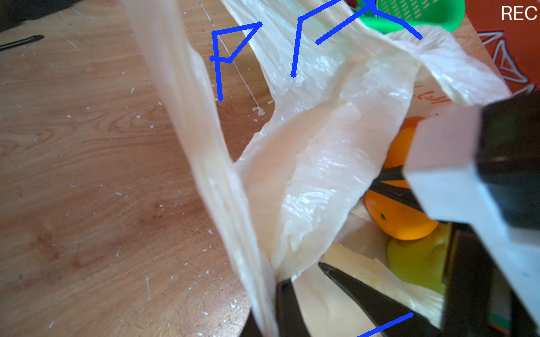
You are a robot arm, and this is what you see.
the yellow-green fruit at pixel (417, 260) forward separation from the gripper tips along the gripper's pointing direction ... 76 millimeters
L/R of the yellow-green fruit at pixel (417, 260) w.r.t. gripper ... right
